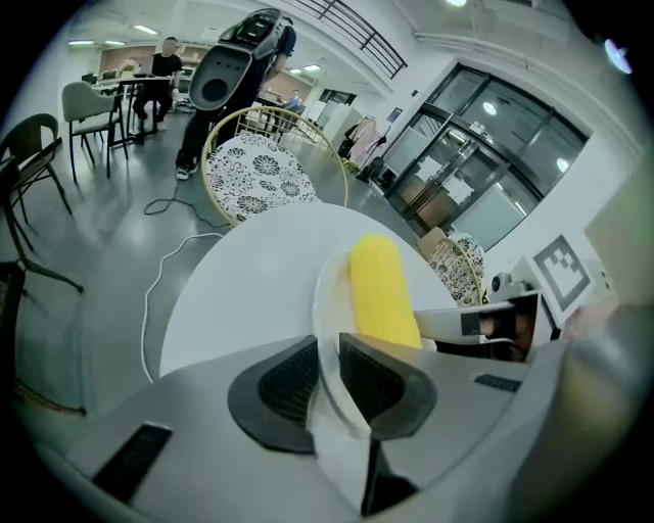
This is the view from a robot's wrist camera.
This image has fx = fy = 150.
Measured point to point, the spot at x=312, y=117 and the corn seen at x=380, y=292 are 6.4 m apart.
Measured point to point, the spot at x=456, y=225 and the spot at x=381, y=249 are 3.7 m apart.
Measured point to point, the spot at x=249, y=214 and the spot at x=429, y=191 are 3.9 m apart.
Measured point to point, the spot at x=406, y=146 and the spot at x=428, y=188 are 1.3 m apart.
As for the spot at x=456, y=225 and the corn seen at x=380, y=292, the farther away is the spot at x=456, y=225.
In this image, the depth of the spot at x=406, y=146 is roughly 3.2 m.
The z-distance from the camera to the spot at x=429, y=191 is 3.0 m.
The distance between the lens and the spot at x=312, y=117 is 4.2 m.
